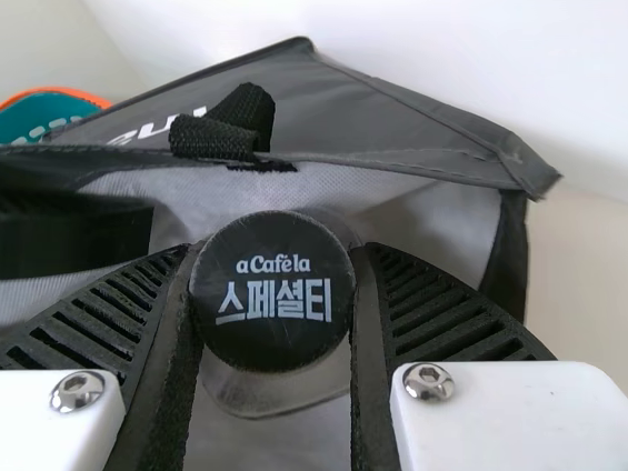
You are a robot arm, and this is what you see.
(1) the point at (19, 349) further than 200 mm from cam
Solution: no
(2) the point at (59, 26) further than 400 mm from cam
Solution: yes
(3) the point at (366, 420) further than 99 mm from cam
Solution: no
(4) the point at (525, 11) further than 100 mm from cam
Solution: yes
(5) the point at (158, 41) further than 300 mm from cam
Solution: yes
(6) the point at (98, 217) further than 70 mm from cam
Solution: yes
